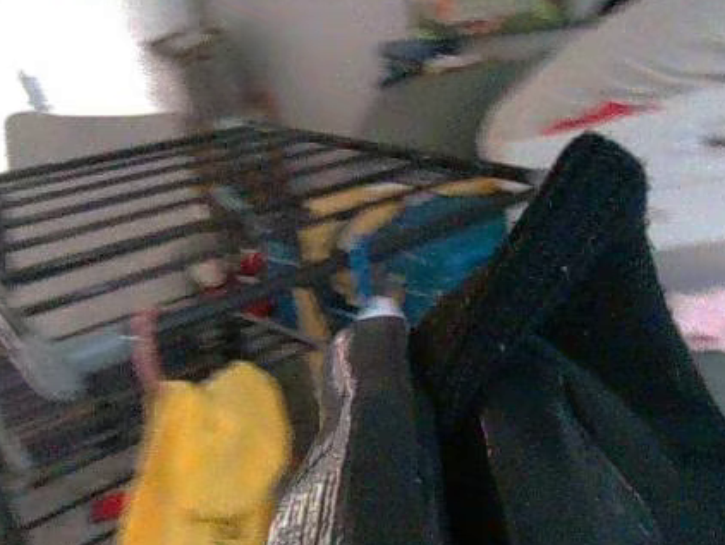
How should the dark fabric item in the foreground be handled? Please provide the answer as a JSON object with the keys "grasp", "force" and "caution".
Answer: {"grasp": "Pinch a fold or raised edge of the fabric", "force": "gentle but secure", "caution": "Lift slowly and avoid snagging the fabric on the nearby rack"}
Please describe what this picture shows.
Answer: The blurred picture shows dark fabric in the foreground beside a black slatted rack, with a yellow item at the lower left and other colourful items around it.
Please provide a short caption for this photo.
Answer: Dark fabric beside a slatted rack
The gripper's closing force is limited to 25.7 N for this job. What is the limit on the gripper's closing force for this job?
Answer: The gripper's closing force is limited to 25.7 N.
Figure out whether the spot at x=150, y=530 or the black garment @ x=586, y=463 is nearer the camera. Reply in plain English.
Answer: The black garment @ x=586, y=463 is closest.
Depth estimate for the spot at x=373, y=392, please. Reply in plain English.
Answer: The camera is 7.1 centimeters from the spot at x=373, y=392.
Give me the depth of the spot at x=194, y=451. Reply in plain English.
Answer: About 46.3 centimeters.
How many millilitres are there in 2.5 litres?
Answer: There are 2,500 millilitres in 2.5 litres.
